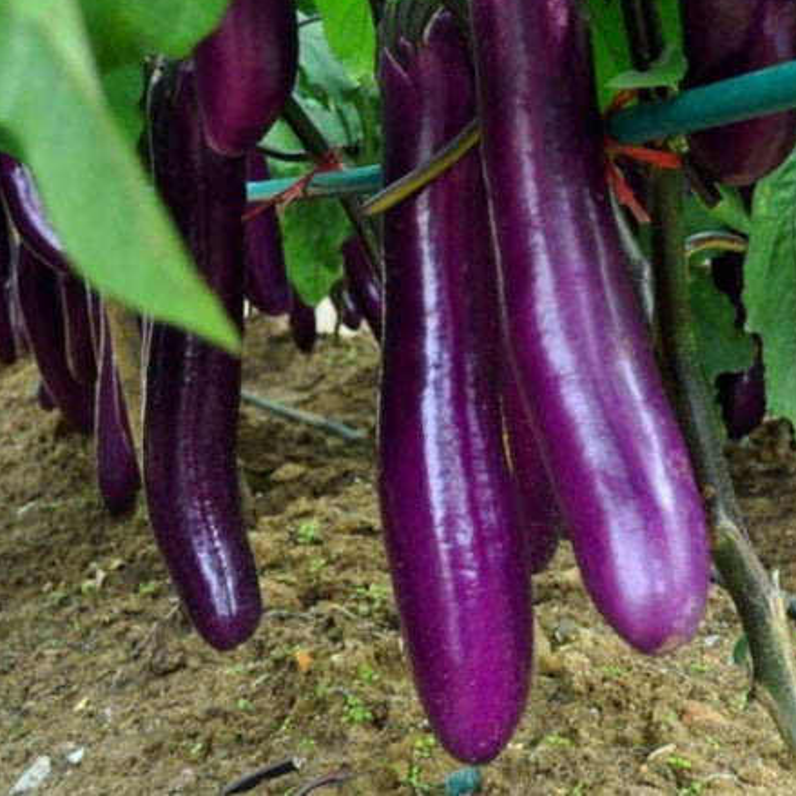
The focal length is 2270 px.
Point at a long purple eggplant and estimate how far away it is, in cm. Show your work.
Position in the image: (448, 416)
Endpoints: (421, 19), (475, 758)
Size in pixels = √((475 − 421)² + (758 − 19)²) = 741 px
True size ≈ 24.6 cm
Distance from the camera = focal length × true size ÷ size in pixels = 2270 × 24.6 ÷ 741 = 75.4 cm
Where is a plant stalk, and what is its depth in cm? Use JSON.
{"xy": [722, 501], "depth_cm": 84.6}
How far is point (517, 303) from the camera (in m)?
0.692
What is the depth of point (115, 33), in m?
0.648
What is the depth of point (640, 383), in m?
0.679
